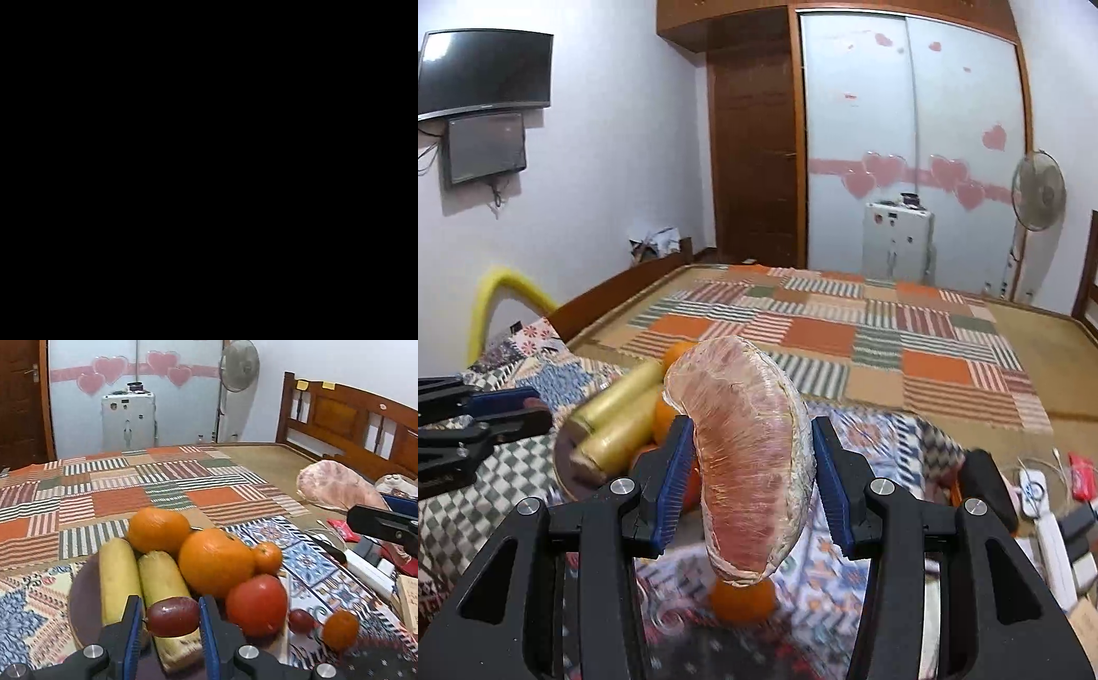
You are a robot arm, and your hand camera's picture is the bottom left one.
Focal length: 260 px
Q: distance camera the wooden bed at (130, 502)
Reply in plain English.
A: As far as I can tell, the wooden bed at (130, 502) is 785 mm from the camera.
Q: Estimate depth: the round dark-purple plate at (84, 615). Reply in plain English.
A: Along the camera's viewing axis, the round dark-purple plate at (84, 615) is 181 mm out.
Q: Which has the lower depth value, the red tomato at (257, 605) or pixel (127, 370)? Reply in plain English.
A: For the red tomato at (257, 605) versus pixel (127, 370), closer to the camera is the red tomato at (257, 605).
Q: Camera-to-small dark-red oval date at (172, 622) range? Reply in plain English.
A: The depth at the small dark-red oval date at (172, 622) is 105 mm.
Q: When you look at this photo, can you tell me which of the two, the small tangerine at (269, 558) or pixel (235, 507), is positioned farther away from the camera that took it? Reply in plain English.
A: In this photo, of the small tangerine at (269, 558) and pixel (235, 507), the more distant one is pixel (235, 507).
Q: How far back is pixel (126, 388) relative to pixel (281, 588), as seen by the camera? Reply in plain English.
A: How much farther pixel (126, 388) is than pixel (281, 588) from the camera: 1486 mm.
